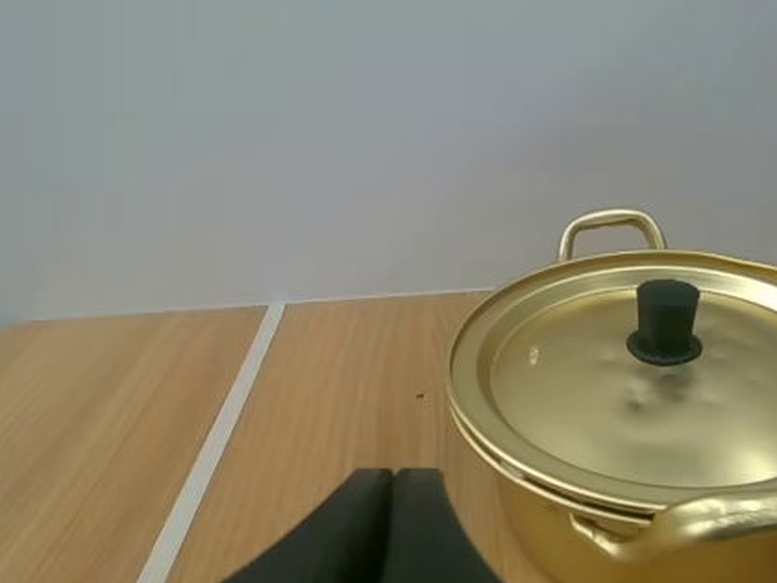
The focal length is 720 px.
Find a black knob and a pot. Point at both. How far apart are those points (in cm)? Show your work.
Black knob: pixel (665, 339), depth: about 26.1 cm
Pot: pixel (679, 413), depth: about 24.0 cm
Offset across the image: about 2.4 cm
Depth offset = 26.1 - 24.0 = 2.1 cm
Total distance = sqrt(offset across the image^2 + depth offset^2) = sqrt(2.4^2 + 2.1^2) = 3.2 cm
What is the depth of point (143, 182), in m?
0.444
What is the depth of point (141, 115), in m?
0.422
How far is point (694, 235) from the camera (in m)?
0.470
